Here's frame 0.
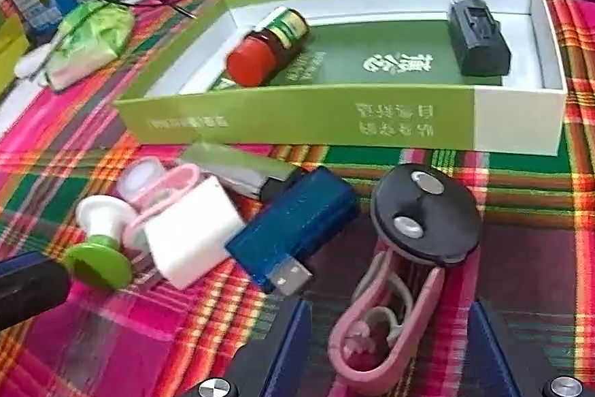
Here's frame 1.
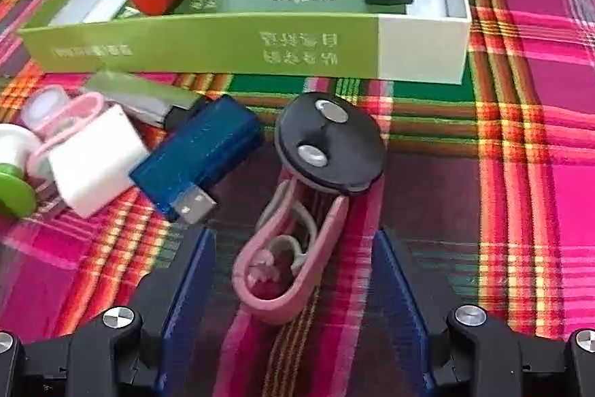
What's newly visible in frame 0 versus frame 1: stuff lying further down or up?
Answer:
up
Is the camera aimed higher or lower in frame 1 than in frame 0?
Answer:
lower
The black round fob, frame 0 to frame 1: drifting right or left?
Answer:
left
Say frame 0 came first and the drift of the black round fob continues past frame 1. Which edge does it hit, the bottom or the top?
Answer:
the top
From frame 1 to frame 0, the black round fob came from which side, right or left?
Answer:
left
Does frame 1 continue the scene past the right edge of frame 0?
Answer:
yes
